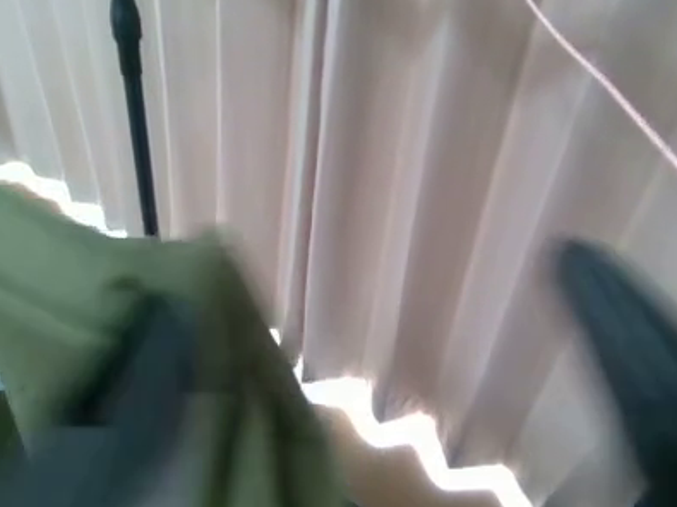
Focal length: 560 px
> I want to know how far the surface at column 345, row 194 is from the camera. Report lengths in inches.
35.1 inches.
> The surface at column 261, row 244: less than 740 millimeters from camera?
Nope.
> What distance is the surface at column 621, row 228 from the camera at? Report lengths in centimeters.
70.7 centimeters.
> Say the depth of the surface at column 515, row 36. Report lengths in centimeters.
65.4 centimeters.
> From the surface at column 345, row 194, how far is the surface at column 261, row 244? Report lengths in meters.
0.247 meters.
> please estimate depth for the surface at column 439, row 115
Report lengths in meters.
0.752 meters.
